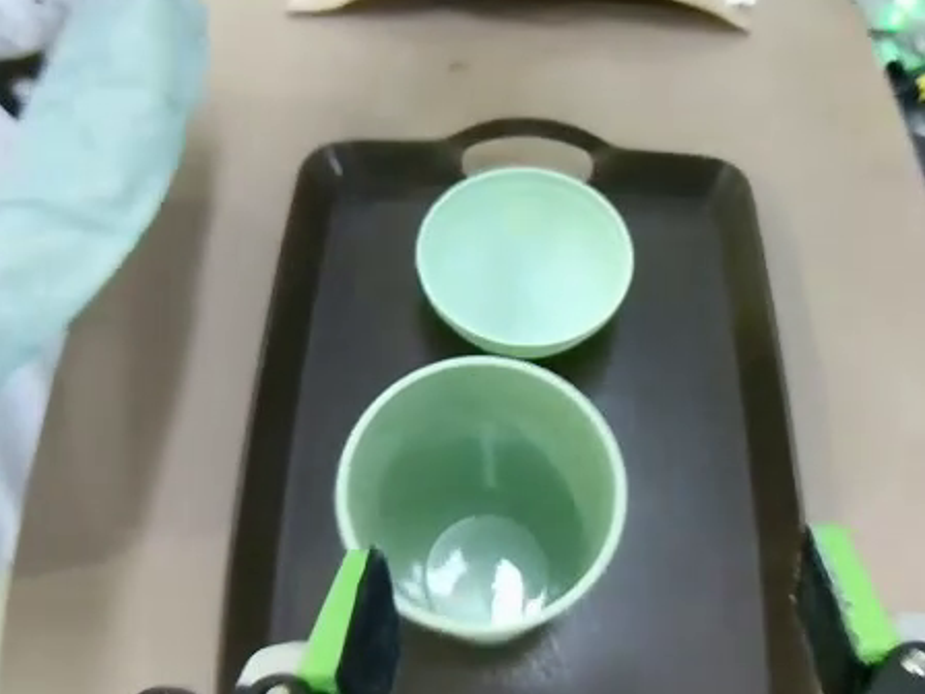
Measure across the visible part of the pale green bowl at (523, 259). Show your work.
Actual span ≈ 11.4 cm
Opposite edges: (416, 263), (634, 263)
Span in the image = 634 - 416 = 218 px
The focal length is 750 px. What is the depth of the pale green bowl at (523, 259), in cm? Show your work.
Distance = focal length * actual span / span in the image = 750 * 11.4 / 218 = 39.2 cm
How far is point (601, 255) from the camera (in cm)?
40.7
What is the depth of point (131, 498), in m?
0.365
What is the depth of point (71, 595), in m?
0.333
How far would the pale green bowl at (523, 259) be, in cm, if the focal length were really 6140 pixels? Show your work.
Distance = focal length * actual span / span in the image = 6140 * 11.4 / 218 = 321.1 cm
